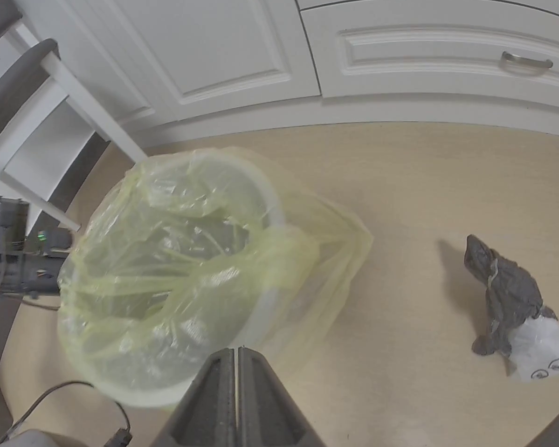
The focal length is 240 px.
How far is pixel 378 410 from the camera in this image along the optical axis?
0.851 ft

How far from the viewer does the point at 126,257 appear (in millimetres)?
217

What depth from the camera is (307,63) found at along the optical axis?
41.9 cm

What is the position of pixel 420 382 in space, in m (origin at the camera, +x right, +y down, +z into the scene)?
(0.191, 0.201, 0.264)

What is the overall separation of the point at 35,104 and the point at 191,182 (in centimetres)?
31.1

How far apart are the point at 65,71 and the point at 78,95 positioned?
0.044 m

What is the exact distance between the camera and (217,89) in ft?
1.669

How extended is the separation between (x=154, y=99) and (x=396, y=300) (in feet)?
2.300

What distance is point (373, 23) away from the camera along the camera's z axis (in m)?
0.323

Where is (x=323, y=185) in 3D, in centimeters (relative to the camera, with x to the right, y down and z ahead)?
(8.5, -7.3, 46.9)

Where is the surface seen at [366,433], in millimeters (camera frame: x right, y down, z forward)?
(124, 263, 247)

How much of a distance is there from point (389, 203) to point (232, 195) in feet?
1.026

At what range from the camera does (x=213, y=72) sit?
1.528 ft

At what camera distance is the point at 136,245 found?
22.5cm

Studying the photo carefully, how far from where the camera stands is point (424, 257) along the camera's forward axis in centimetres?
34.7

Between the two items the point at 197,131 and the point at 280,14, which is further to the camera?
the point at 197,131

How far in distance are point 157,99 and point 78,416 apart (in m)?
0.814

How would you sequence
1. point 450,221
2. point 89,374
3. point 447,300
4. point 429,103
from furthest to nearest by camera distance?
point 429,103
point 450,221
point 447,300
point 89,374

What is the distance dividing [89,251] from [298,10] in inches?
18.48

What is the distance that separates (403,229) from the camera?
0.379 meters

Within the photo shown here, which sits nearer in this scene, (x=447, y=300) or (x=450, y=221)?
(x=447, y=300)

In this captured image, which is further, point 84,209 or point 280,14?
point 84,209

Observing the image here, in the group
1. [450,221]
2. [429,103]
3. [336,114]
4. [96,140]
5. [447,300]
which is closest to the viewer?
[447,300]
